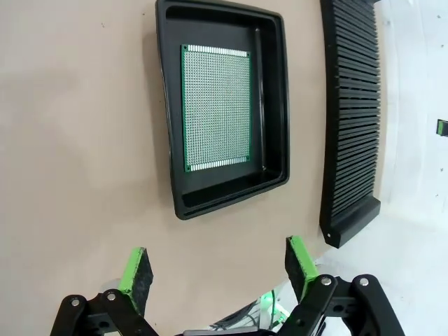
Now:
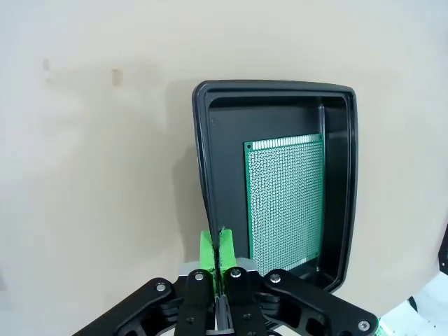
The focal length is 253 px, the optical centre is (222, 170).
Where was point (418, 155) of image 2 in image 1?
[223, 81]
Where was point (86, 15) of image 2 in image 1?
out of view
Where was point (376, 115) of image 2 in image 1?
[121, 28]
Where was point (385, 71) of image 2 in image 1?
out of view
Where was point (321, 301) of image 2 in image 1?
on the gripper
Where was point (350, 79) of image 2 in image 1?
out of view
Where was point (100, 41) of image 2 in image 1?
out of view
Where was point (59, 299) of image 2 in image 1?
out of view
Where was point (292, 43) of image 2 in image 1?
out of view
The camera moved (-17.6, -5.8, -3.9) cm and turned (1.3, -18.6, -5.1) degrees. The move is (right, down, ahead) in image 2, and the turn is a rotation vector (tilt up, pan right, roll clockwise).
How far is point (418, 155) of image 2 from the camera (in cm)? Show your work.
Match in image 1: (223, 81)
Lens distortion: too large to triangulate
Depth: about 26.7 cm
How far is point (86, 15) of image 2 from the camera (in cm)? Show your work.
Match in image 1: out of view, so can't triangulate
Depth: about 14.2 cm
